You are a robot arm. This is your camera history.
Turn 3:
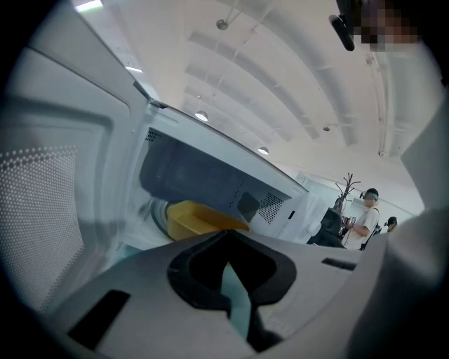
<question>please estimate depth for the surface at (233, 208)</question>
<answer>Roughly 0.400 m</answer>
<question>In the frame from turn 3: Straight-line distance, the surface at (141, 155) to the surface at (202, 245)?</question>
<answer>Roughly 0.134 m</answer>
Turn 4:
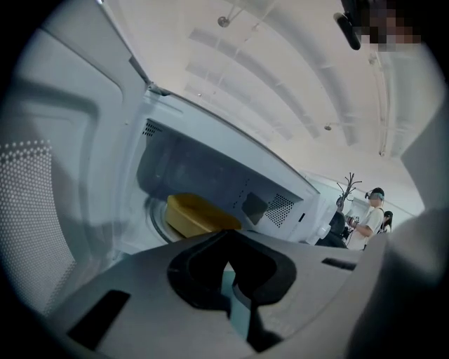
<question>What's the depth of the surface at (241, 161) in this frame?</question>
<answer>Roughly 0.122 m</answer>
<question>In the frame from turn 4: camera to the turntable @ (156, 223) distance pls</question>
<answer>Roughly 0.178 m</answer>
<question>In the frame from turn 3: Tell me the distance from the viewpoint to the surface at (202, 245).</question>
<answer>Roughly 0.073 m</answer>
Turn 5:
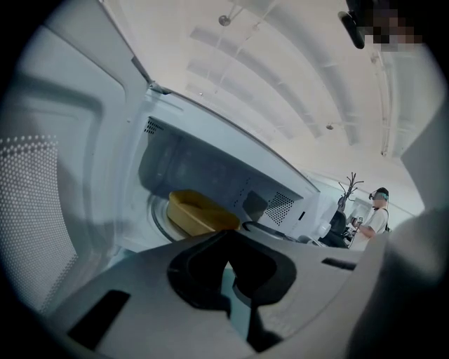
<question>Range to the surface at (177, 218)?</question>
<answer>Roughly 0.194 m</answer>
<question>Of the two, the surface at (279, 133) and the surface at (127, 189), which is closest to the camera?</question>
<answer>The surface at (127, 189)</answer>
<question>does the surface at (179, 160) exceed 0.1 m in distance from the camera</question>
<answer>Yes</answer>
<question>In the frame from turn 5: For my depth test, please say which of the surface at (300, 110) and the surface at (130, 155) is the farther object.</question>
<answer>The surface at (300, 110)</answer>
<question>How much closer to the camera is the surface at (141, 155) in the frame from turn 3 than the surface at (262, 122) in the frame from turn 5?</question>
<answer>4.032 m</answer>
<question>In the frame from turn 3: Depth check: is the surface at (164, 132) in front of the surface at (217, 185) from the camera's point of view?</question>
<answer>Yes</answer>
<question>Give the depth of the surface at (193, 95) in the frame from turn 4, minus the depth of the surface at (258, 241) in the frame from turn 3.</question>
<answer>3.722 m</answer>
